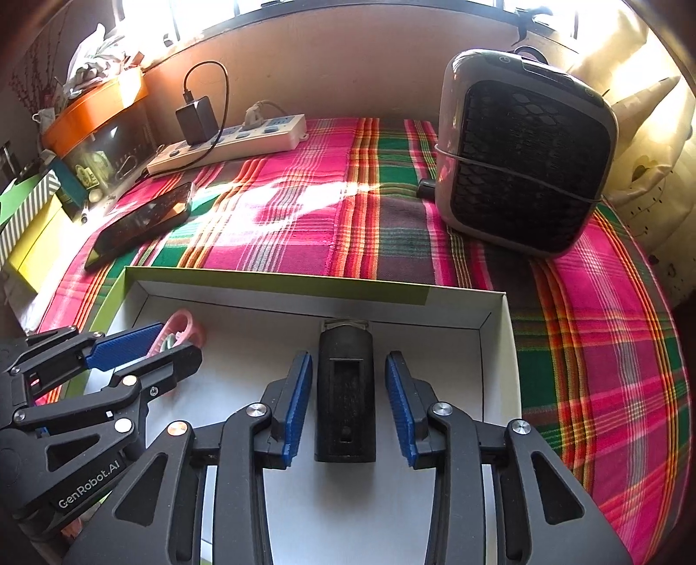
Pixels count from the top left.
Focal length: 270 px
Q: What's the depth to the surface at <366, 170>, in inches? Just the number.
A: 10
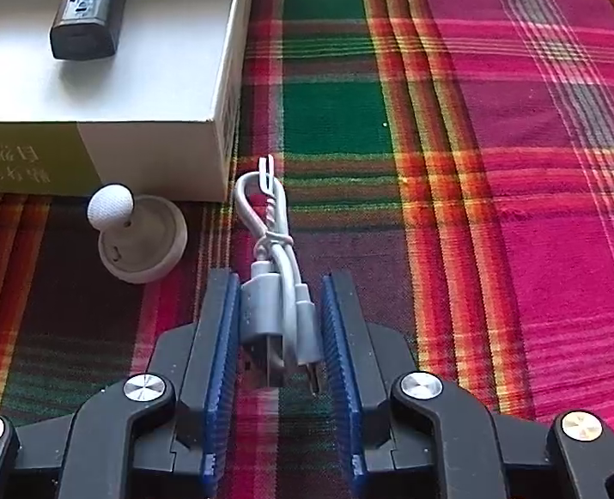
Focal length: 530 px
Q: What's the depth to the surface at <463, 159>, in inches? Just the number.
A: 7
